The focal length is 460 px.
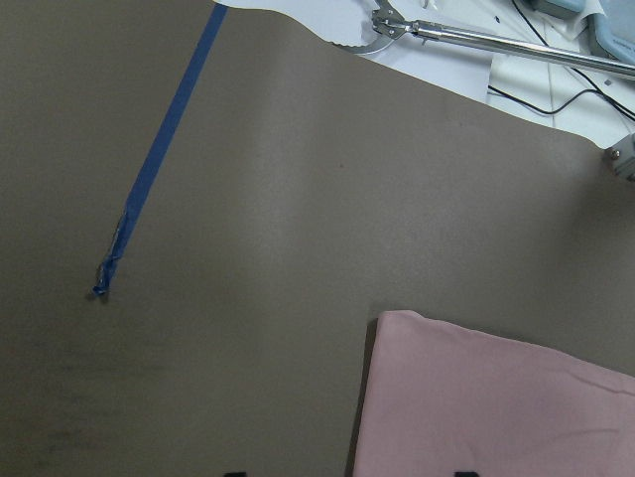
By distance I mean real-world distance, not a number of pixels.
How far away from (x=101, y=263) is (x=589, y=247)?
1.185 feet

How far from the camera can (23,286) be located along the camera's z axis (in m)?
0.242

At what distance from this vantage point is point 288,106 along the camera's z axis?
34.5 cm

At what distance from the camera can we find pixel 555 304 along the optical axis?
0.339 m

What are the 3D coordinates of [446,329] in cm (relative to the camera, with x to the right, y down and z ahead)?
(8.5, 5.8, 30.3)

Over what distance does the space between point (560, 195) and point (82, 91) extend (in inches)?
14.71

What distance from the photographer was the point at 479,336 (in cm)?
30.8

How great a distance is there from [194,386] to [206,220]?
0.100 metres

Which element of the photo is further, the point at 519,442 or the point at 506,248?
the point at 506,248

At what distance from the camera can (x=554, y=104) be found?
0.618m

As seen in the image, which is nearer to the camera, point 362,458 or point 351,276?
point 362,458

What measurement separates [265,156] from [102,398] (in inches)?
7.06

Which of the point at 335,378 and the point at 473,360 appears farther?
the point at 473,360

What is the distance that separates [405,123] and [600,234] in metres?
0.188

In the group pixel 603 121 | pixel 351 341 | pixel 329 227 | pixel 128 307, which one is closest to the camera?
pixel 128 307

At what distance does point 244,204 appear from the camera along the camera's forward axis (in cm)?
30.0

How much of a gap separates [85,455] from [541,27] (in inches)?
30.27

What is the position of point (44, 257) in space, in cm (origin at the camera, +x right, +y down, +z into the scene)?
(-14.9, 0.9, 25.1)

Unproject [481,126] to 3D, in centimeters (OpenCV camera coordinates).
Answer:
(14.1, -9.9, 39.8)

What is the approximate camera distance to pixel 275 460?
242 mm

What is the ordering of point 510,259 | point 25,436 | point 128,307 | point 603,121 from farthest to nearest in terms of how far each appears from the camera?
1. point 603,121
2. point 510,259
3. point 128,307
4. point 25,436

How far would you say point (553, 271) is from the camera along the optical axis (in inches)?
13.87

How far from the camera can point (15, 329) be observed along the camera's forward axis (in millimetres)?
233
